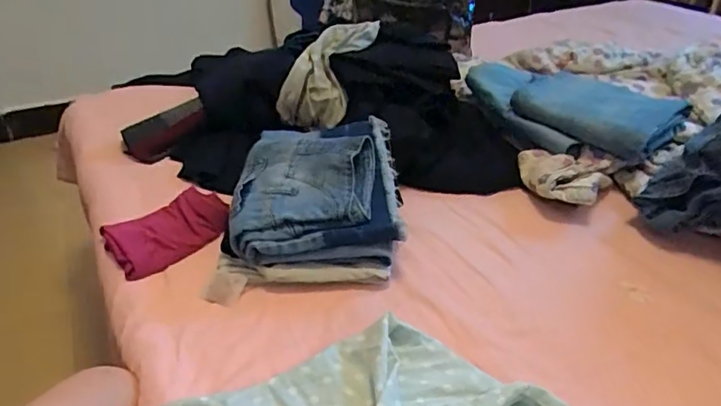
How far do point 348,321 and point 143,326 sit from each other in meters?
0.231

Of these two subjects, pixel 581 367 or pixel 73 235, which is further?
pixel 73 235

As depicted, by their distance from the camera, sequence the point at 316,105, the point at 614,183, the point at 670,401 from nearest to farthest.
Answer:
the point at 670,401 < the point at 614,183 < the point at 316,105

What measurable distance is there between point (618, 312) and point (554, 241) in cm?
13.9

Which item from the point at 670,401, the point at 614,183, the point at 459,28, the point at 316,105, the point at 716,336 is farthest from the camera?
the point at 459,28

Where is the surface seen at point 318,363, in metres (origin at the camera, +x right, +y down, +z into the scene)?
(-0.042, 0.162, 0.541)

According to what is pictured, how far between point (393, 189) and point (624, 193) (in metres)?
0.373

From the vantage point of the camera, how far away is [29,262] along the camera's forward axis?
76.69 inches

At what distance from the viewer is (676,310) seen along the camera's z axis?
0.609 metres

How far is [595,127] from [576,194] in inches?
4.84

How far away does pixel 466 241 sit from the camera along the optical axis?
0.713m

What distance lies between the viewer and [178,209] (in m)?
0.772

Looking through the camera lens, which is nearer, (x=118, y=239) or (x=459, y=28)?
(x=118, y=239)

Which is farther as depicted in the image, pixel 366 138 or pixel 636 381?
pixel 366 138

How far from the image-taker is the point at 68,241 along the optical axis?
193.4 cm

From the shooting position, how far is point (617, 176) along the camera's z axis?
83.1 centimetres

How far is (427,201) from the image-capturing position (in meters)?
0.802

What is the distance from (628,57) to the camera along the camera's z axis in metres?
1.194

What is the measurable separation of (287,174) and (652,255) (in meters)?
0.491

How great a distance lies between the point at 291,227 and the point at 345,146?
15.0 centimetres

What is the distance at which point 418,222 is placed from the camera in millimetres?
743

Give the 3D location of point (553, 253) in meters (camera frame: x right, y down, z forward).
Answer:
(0.251, 0.066, 0.697)

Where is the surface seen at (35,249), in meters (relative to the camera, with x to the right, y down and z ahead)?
(-1.182, 0.169, 1.946)
